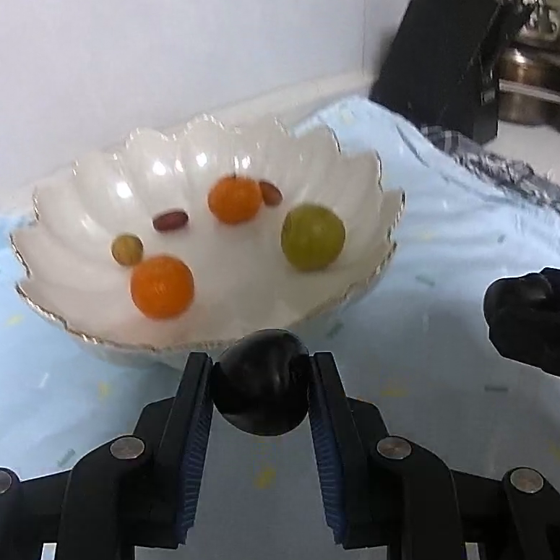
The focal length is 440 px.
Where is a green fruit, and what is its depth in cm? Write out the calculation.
Position in the image: (310, 232)
Opposite edges: (313, 204), (313, 270)
Span in the image = 270 - 204 = 66 px
Real span ~ 4.7 cm
Depth = focal length * real span / span in the image = 440 * 4.7 / 66 = 31.3 cm
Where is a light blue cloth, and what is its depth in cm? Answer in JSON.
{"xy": [25, 401], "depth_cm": 25.7}
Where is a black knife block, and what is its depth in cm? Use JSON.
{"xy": [438, 79], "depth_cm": 48.1}
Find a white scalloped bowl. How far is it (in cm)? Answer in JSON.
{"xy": [113, 193], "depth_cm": 38.6}
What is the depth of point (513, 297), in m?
0.136
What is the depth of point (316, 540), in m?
0.188
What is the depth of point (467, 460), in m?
0.212
